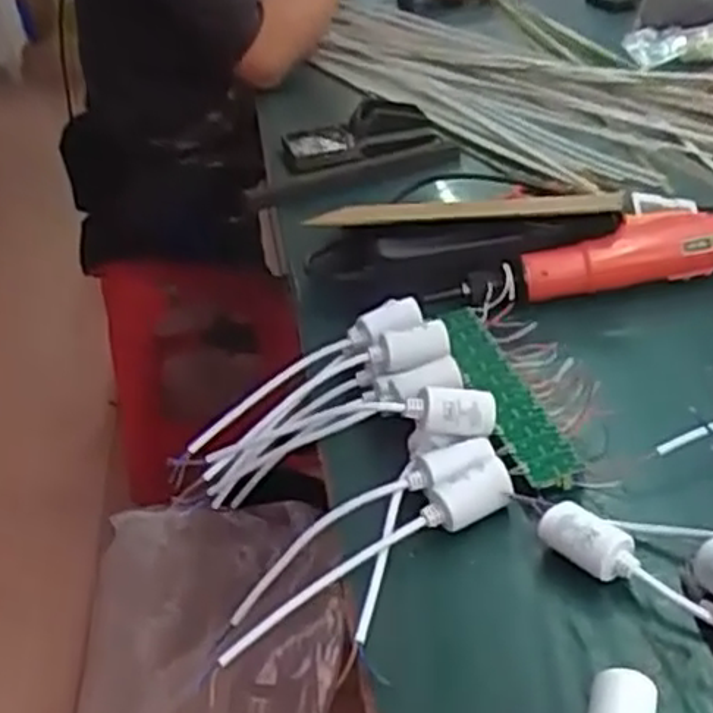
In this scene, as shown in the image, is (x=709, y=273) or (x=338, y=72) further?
(x=338, y=72)

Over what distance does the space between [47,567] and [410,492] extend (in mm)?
1946

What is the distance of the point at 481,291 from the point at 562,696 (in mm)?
401

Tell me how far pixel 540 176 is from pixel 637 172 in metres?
0.097

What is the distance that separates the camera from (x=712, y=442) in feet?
1.822

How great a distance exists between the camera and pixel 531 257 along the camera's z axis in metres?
0.755

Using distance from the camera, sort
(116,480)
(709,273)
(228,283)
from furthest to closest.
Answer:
(116,480) > (228,283) > (709,273)

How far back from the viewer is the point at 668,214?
2.518 feet

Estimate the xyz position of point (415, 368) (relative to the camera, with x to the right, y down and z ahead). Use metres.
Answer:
(0.040, 0.009, 0.633)

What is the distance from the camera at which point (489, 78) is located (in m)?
1.434

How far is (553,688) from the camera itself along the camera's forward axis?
437 mm

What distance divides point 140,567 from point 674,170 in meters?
0.683

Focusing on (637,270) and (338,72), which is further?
(338,72)

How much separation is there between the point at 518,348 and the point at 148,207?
1220mm

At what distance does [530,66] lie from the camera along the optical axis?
143.7cm

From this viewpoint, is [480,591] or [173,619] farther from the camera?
[173,619]

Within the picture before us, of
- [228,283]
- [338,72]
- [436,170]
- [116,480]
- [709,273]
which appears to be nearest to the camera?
[709,273]

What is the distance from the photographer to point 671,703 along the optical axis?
42.8cm

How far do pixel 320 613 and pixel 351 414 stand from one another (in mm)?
543

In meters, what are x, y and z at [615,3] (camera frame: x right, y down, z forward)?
(0.508, -0.691, 1.873)

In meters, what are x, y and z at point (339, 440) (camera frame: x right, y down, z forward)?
(-0.011, 0.057, 0.627)

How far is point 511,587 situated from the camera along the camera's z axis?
509 mm

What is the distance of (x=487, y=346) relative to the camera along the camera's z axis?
27.24 inches
